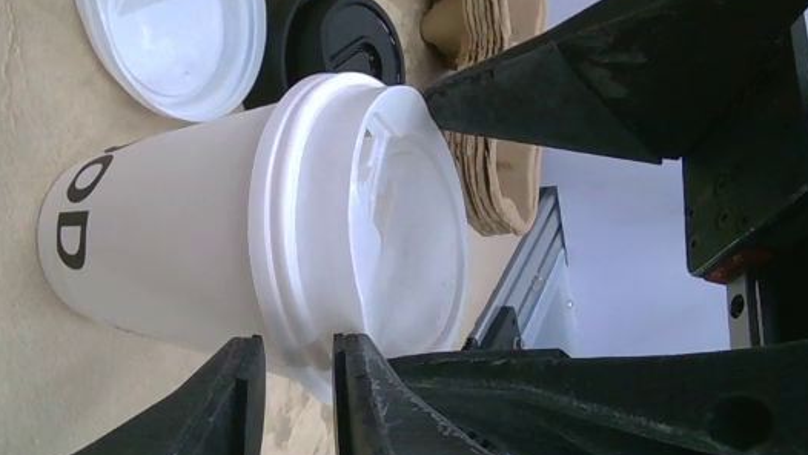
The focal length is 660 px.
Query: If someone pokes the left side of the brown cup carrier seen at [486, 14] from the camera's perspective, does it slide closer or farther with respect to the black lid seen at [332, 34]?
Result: farther
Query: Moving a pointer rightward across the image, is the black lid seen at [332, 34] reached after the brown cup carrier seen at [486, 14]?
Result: no
